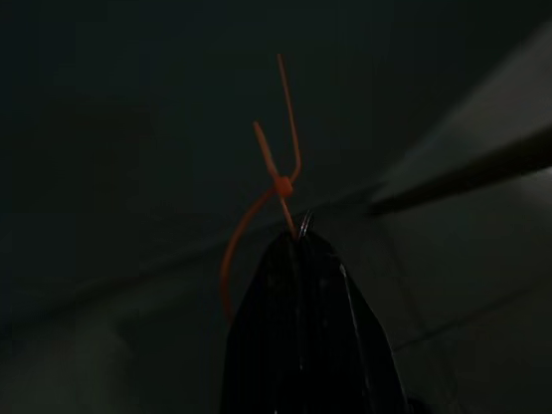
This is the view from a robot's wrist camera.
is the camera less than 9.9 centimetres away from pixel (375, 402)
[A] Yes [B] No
A
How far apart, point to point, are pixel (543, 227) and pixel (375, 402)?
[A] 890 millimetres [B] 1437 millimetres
A
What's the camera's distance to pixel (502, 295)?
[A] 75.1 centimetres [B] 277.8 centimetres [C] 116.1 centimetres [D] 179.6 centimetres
A
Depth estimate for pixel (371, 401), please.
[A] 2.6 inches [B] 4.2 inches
A
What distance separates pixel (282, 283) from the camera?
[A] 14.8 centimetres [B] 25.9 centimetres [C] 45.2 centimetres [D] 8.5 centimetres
D
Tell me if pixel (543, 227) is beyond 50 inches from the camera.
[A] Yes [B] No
B
